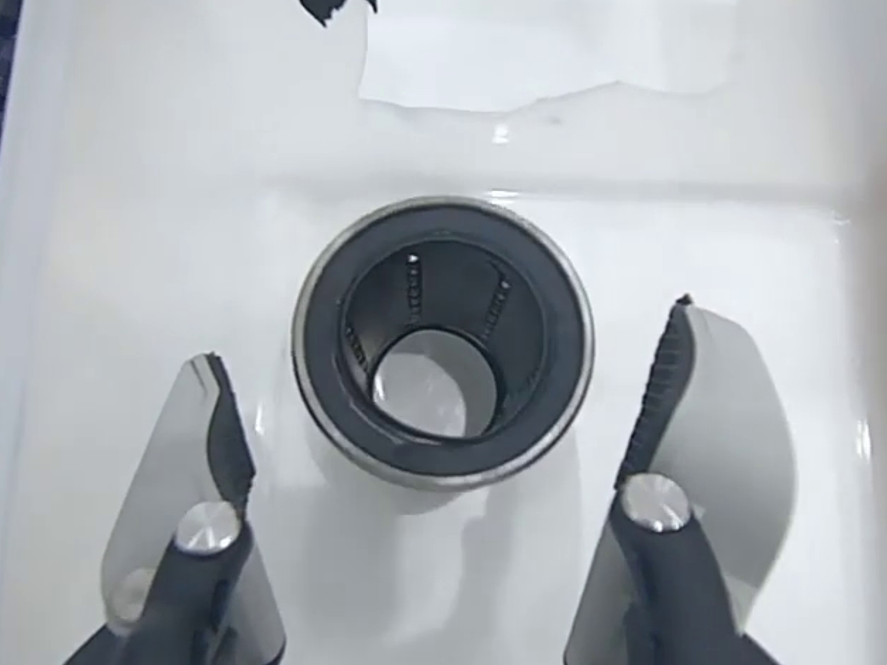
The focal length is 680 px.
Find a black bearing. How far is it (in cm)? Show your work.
Position in the image: (439, 461)
Edges: (292, 343), (593, 343)
Span in pixels = 593 - 292 = 301 px
Physical span ≈ 5.1 cm
Depth = focal length × physical span / span in pixels = 680 × 5.1 / 301 = 11.5 cm
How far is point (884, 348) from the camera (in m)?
0.182
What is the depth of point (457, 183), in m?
0.193
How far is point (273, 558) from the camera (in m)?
0.174
